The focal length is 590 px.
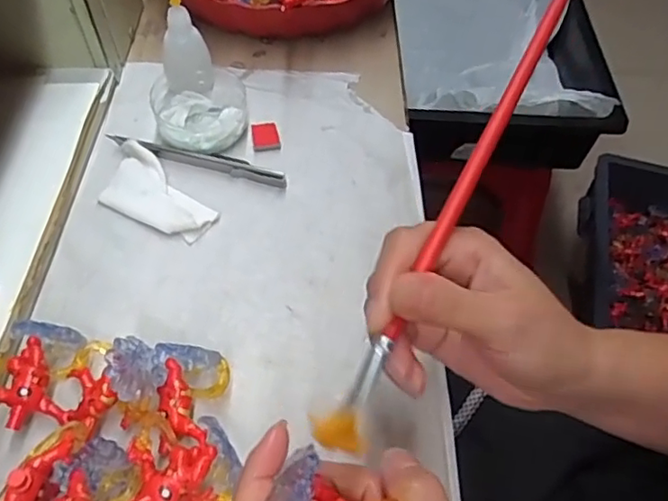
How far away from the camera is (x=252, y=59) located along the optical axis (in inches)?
18.02

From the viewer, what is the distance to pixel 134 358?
0.287 metres

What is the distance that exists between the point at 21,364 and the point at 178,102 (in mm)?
211

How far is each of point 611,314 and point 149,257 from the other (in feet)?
2.646

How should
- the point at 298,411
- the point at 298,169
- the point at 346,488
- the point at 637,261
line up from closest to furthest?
the point at 346,488
the point at 298,411
the point at 298,169
the point at 637,261

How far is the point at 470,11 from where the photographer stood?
35.29 inches

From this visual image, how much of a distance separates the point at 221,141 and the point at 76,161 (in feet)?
0.310

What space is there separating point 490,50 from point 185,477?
797 millimetres

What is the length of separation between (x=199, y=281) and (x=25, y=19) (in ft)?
0.743

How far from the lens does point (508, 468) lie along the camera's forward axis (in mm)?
367

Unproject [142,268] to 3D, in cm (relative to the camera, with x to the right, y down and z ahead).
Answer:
(-11.4, 1.1, 34.7)

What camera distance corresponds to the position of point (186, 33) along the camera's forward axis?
39.7 centimetres

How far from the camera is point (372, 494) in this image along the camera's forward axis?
234 millimetres

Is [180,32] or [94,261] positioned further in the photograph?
[180,32]

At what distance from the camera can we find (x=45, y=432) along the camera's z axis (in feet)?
0.955

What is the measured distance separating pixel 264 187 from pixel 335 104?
0.303 ft

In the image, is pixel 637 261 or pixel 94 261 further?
pixel 637 261

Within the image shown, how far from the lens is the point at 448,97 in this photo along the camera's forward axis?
64.6 cm

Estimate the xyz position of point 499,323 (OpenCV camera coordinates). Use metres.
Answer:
(0.065, 0.028, 0.236)

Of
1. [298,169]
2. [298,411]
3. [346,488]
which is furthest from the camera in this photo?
[298,169]

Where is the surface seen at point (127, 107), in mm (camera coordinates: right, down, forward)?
(-156, -107, 429)

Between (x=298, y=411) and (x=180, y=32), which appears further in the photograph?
(x=180, y=32)

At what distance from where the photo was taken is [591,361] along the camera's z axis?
0.258m
